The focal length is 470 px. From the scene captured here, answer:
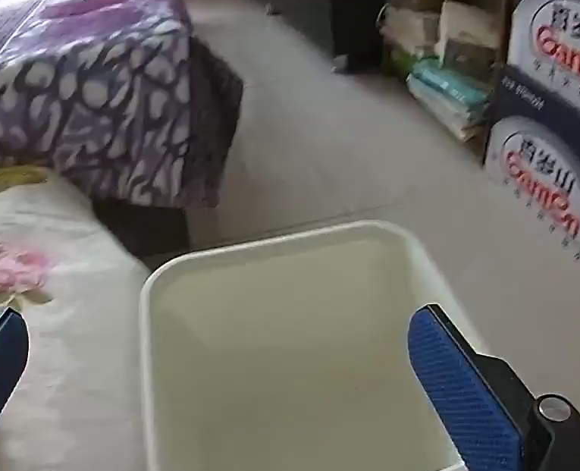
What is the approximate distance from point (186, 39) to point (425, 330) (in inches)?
22.90

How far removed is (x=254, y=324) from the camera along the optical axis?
1.374 ft

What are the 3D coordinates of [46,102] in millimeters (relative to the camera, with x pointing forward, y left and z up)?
(517, 306, 165)

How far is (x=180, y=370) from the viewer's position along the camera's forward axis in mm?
374

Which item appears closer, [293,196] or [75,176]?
[75,176]

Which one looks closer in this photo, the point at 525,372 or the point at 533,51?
the point at 525,372

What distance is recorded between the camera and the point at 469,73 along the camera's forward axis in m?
0.871

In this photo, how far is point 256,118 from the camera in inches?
43.35

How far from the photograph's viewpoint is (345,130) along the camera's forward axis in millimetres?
1041

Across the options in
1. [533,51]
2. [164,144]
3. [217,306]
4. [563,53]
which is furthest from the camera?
[533,51]

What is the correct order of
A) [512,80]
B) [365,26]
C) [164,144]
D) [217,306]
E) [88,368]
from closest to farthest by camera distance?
[88,368], [217,306], [164,144], [512,80], [365,26]

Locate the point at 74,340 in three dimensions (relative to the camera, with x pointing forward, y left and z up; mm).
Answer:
(308, 153, -80)

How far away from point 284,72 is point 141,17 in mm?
734

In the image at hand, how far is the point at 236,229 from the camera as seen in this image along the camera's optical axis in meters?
0.801

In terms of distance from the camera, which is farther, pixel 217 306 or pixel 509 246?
pixel 509 246

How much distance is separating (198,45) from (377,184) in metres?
0.445

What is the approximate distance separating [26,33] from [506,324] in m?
0.872

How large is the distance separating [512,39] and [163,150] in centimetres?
63.3

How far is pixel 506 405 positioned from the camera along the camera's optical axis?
7.5 cm

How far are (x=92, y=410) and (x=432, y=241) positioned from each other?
0.626 metres

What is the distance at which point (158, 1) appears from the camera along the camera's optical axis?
27.80 inches

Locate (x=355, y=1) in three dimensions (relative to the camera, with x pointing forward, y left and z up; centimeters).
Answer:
(112.0, -19.1, 60.6)

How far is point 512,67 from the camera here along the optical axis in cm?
73.3
